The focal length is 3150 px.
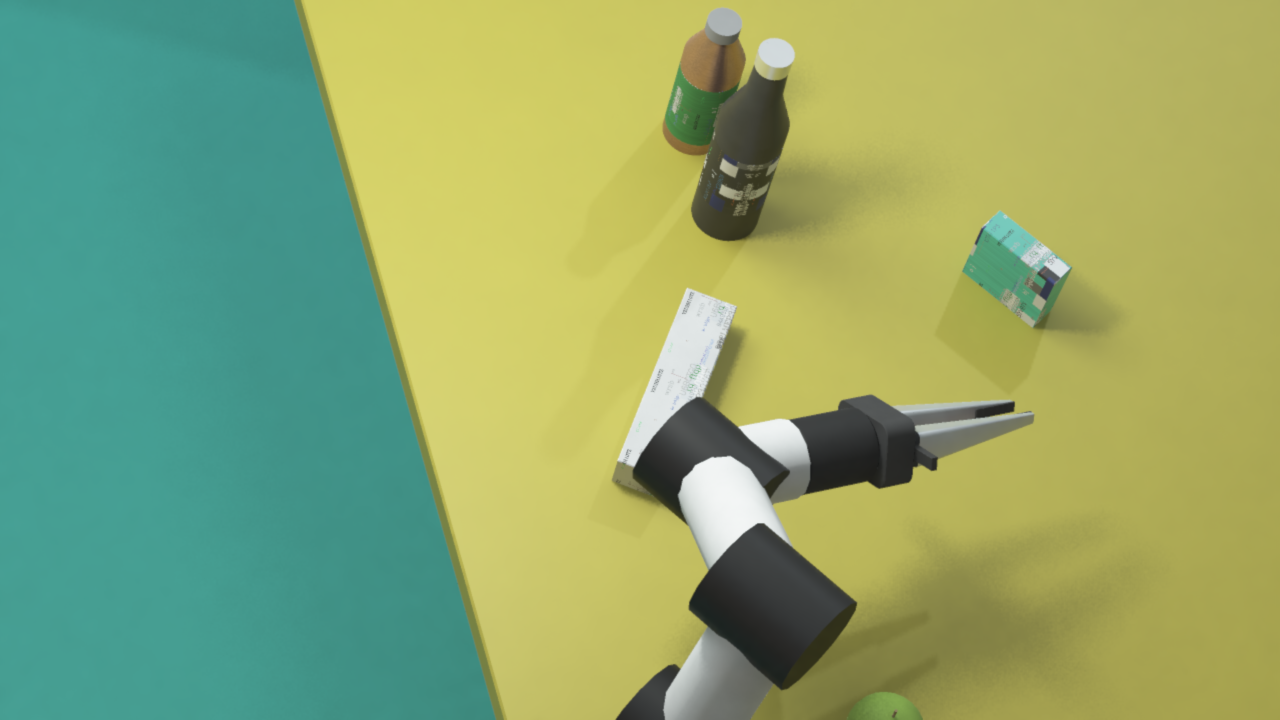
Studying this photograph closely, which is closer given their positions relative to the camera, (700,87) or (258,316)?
(700,87)

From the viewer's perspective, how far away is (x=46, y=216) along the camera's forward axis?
369.1 cm

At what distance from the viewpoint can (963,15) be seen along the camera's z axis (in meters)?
2.92

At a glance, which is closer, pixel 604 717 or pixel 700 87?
pixel 604 717

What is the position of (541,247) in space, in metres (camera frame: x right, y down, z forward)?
(-0.085, -0.097, 2.705)

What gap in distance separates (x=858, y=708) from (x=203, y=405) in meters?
1.33

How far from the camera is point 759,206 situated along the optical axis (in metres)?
2.71

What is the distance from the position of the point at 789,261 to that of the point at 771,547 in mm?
556

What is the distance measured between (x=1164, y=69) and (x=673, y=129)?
48.8 centimetres

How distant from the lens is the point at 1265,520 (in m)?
2.68

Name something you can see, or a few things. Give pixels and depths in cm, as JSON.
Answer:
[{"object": "box", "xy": [1016, 269], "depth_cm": 270.8}]

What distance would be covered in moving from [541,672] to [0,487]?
1.19 m

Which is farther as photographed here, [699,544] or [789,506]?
[789,506]

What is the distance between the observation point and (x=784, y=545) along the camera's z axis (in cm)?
223.9

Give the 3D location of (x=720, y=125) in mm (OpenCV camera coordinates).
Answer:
(67, -196, 2634)

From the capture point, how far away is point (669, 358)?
2626 millimetres

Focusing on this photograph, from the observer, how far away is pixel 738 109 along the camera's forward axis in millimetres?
2612

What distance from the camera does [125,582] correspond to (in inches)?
136.11
